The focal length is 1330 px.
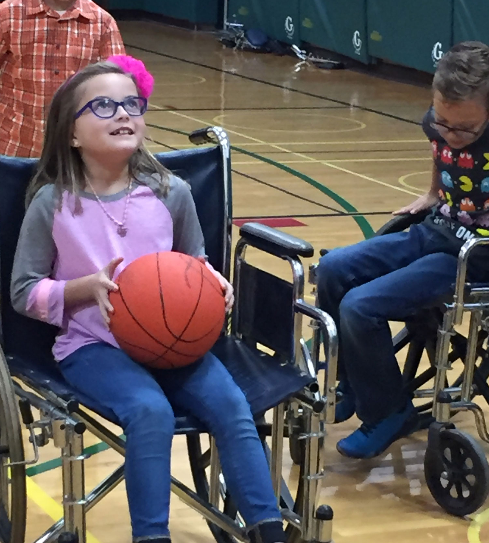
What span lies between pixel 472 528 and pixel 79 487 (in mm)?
976

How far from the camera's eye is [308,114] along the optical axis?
26.6ft

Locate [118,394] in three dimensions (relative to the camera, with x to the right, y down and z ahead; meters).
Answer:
(-0.21, 0.20, 2.21)

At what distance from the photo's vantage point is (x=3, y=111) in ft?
11.3

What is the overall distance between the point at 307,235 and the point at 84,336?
108 inches

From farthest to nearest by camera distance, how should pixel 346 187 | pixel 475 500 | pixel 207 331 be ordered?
1. pixel 346 187
2. pixel 475 500
3. pixel 207 331

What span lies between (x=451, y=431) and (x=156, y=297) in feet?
2.73

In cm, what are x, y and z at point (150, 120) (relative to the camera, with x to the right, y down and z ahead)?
(-53, -86, 757)

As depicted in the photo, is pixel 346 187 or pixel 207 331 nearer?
pixel 207 331

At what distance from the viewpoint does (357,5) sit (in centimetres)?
972

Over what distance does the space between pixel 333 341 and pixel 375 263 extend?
2.72 ft

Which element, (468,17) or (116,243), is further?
(468,17)

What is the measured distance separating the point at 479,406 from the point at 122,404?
3.88 feet

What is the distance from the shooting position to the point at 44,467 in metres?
2.96

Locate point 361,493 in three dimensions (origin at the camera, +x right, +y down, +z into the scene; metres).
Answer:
(0.25, 0.48, 2.89)

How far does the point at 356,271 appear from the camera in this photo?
9.95ft

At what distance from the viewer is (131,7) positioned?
12.9 m

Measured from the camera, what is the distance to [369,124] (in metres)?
7.83

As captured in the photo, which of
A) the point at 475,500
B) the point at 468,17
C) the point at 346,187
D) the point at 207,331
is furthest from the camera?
the point at 468,17

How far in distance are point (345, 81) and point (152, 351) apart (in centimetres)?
743

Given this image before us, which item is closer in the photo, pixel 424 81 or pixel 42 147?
pixel 42 147

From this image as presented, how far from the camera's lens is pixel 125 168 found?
8.14 ft

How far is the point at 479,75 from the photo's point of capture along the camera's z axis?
2767mm
